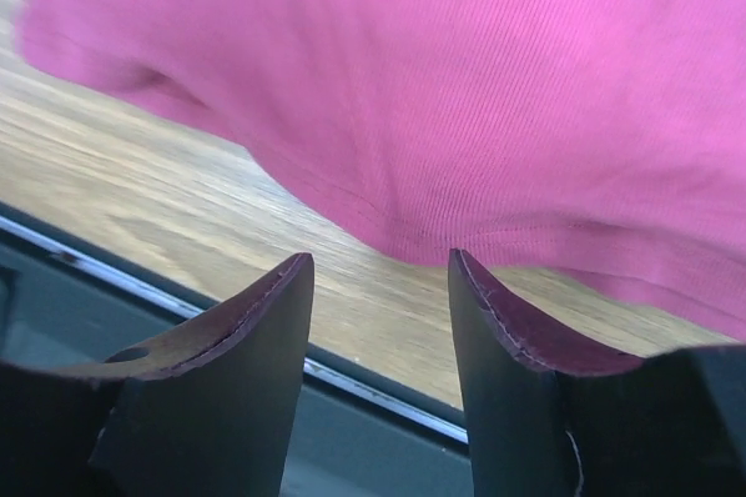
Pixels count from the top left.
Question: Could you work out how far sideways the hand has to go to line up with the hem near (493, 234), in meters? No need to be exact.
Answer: Right 0.04 meters.

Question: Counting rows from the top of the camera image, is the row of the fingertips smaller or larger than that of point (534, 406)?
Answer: Smaller.

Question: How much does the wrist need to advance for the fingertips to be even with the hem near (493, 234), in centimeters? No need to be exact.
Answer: ~3 centimeters.

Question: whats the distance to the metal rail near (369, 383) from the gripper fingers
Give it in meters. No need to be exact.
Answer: ~0.10 meters.

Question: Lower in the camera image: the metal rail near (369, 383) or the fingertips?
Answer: The metal rail near (369, 383).

